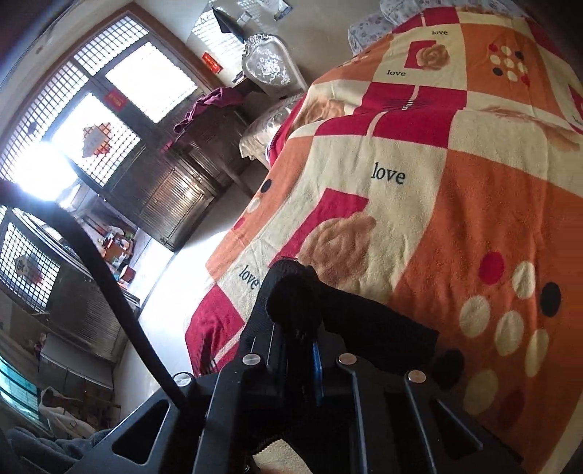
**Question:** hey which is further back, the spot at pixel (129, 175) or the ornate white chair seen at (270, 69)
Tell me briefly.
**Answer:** Looks like the spot at pixel (129, 175).

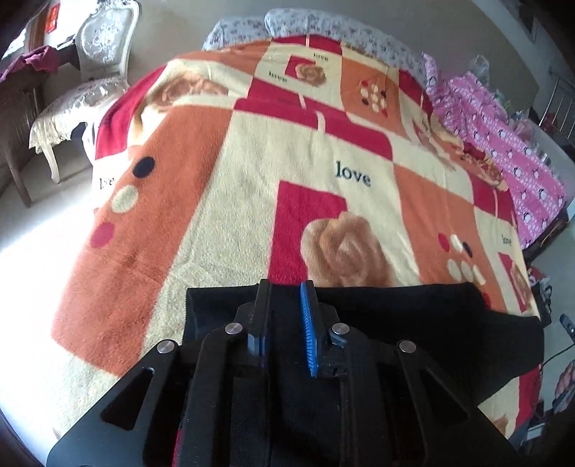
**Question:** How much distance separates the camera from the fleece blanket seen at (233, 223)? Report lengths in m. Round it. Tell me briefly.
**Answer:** Roughly 0.2 meters.

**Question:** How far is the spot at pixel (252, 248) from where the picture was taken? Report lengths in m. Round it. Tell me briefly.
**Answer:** Depth: 0.2 meters.

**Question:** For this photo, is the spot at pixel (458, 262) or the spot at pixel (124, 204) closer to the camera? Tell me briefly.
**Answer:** It looks like the spot at pixel (124, 204) is nearer.

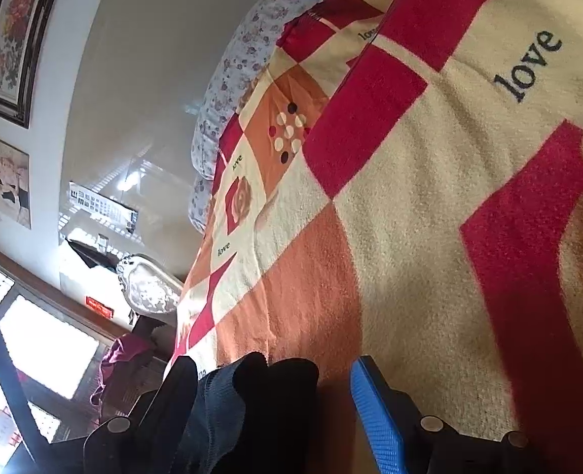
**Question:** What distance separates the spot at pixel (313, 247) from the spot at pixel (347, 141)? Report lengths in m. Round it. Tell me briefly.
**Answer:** Estimated: 0.1 meters.

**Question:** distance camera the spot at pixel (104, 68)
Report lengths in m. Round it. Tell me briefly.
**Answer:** Its depth is about 1.2 meters.

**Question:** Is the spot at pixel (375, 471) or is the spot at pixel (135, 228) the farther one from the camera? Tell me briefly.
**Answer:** The spot at pixel (135, 228) is farther.

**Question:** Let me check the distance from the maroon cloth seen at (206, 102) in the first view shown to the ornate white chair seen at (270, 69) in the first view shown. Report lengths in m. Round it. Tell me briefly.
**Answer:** Approximately 0.5 meters.

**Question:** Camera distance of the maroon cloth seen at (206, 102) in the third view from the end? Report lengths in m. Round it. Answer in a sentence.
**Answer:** The maroon cloth seen at (206, 102) in the third view from the end sits about 1.3 meters away.

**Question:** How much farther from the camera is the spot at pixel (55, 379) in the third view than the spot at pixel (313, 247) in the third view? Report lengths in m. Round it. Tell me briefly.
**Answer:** Roughly 1.6 meters farther from the camera.

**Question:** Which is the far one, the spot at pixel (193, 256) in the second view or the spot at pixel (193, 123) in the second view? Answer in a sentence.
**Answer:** The spot at pixel (193, 123) in the second view is deeper.

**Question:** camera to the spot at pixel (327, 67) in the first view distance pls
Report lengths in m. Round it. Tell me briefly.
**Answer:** Looks like 1.1 meters.

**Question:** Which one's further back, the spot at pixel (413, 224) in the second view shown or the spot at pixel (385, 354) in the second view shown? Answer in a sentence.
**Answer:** The farther one is the spot at pixel (413, 224) in the second view shown.

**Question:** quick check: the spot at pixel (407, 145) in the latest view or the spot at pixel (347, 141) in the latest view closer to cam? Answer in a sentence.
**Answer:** It looks like the spot at pixel (407, 145) in the latest view is nearer.

